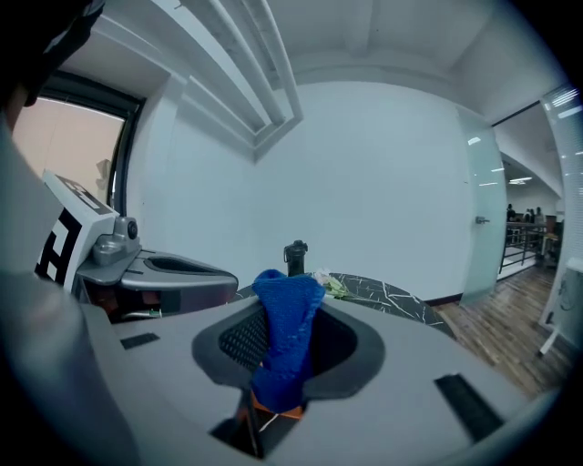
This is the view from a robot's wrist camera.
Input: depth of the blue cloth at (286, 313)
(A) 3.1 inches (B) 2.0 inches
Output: A
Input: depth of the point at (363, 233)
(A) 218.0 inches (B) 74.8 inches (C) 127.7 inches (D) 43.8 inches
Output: D
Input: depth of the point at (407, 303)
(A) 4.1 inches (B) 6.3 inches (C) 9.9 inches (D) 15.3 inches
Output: D
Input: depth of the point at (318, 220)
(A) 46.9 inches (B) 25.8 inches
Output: A
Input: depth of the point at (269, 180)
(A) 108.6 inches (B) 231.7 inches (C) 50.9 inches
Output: C
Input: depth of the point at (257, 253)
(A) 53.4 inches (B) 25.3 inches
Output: A
